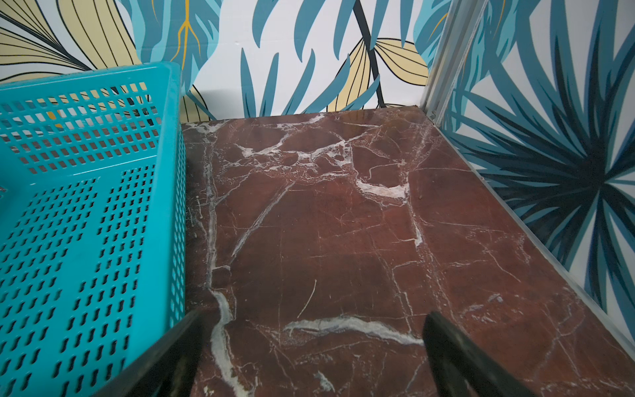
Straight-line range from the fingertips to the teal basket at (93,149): 0.366 metres.
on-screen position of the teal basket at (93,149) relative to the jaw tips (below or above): Above.
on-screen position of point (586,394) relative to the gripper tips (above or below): Below.
